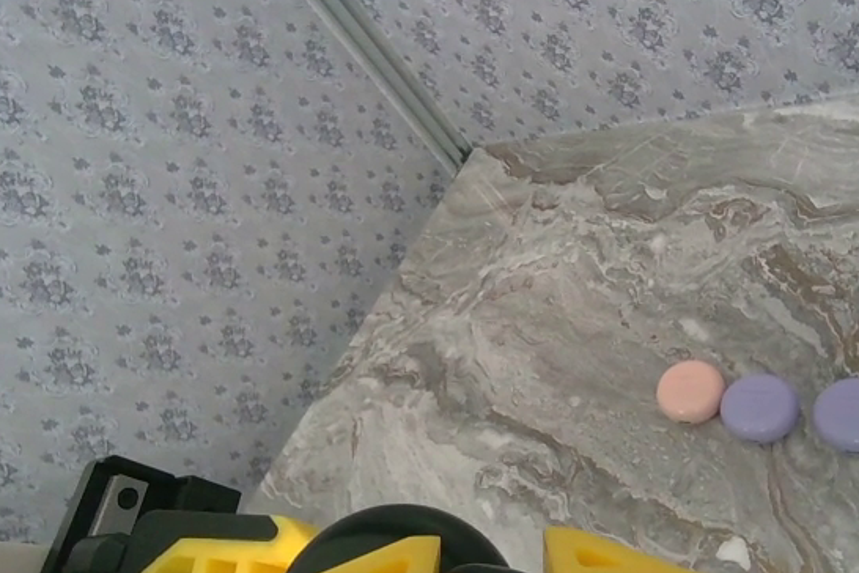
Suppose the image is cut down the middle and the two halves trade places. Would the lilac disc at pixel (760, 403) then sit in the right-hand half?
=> No.
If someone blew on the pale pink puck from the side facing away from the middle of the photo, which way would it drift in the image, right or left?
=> Left.
